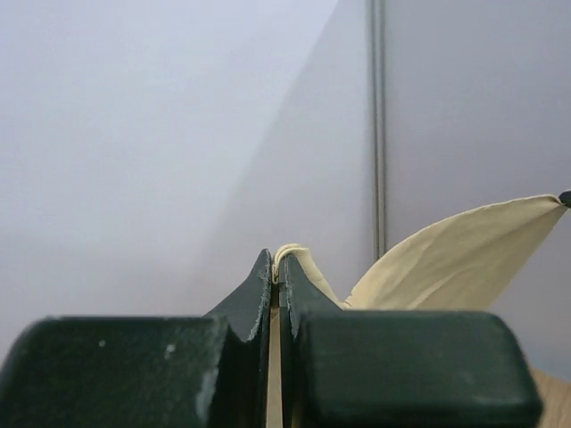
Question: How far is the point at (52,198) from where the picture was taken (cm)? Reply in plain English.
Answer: About 43.8 cm from the camera.

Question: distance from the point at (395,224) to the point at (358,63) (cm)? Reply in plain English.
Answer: It comes to 43.2 cm.

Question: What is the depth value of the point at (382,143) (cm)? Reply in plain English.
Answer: It's about 89.4 cm away.

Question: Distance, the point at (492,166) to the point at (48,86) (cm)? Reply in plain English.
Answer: 78.5 cm

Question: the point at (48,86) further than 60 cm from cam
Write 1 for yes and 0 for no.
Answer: 0

